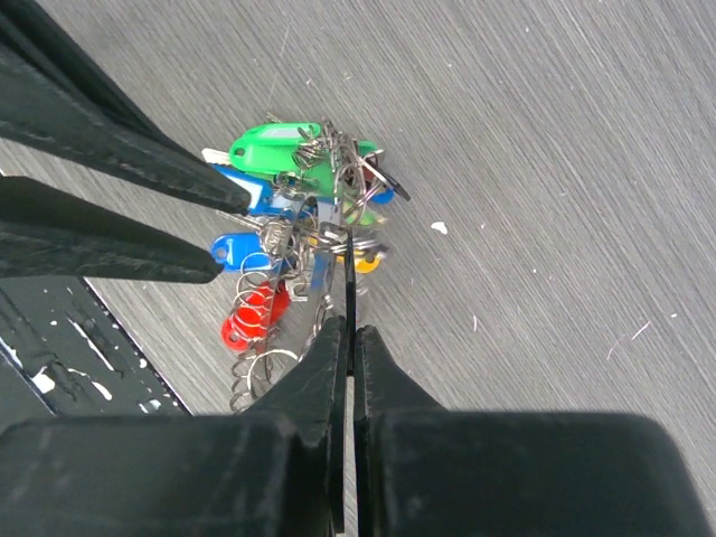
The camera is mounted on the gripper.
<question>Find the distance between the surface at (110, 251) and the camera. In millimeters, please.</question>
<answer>Roughly 110 millimeters.</answer>
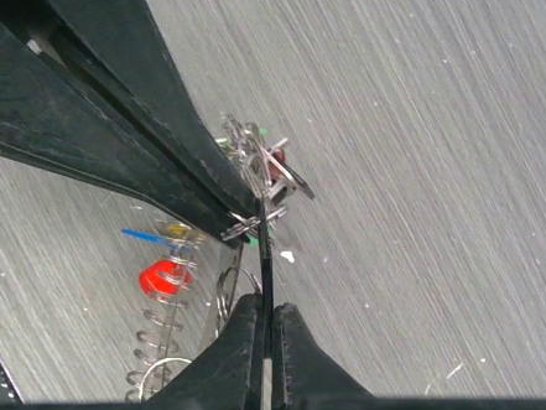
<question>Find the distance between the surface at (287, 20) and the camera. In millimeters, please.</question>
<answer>Roughly 394 millimeters.</answer>
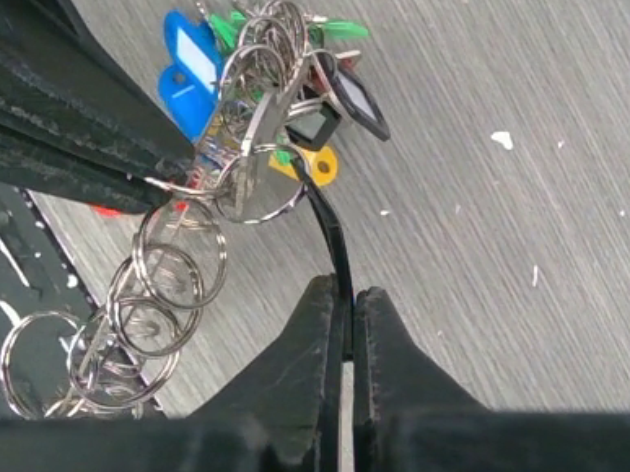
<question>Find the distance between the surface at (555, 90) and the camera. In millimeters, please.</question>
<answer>Roughly 310 millimeters.</answer>
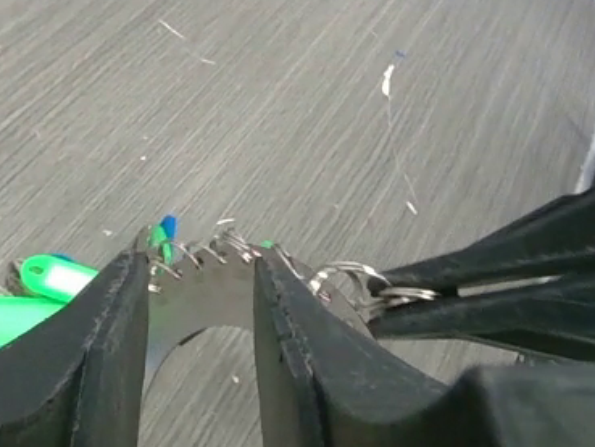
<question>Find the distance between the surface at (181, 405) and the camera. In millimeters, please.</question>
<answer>Roughly 294 millimeters.</answer>
